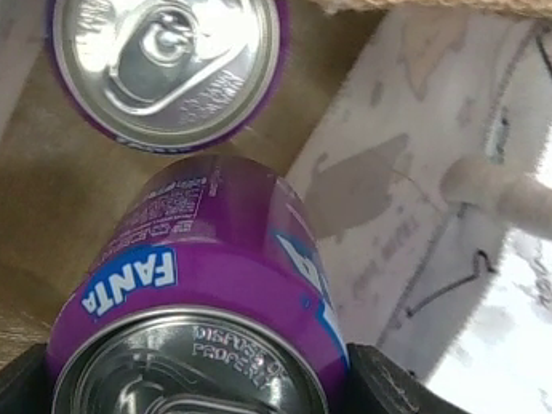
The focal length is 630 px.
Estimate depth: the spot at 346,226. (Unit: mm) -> 224 mm.
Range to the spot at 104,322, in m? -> That's 0.112 m.
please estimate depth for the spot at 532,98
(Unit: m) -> 0.151 m or so.
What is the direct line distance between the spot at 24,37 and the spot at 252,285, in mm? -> Somewhere around 181 mm.
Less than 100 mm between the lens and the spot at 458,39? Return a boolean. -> false
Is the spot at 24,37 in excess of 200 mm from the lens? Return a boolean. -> true
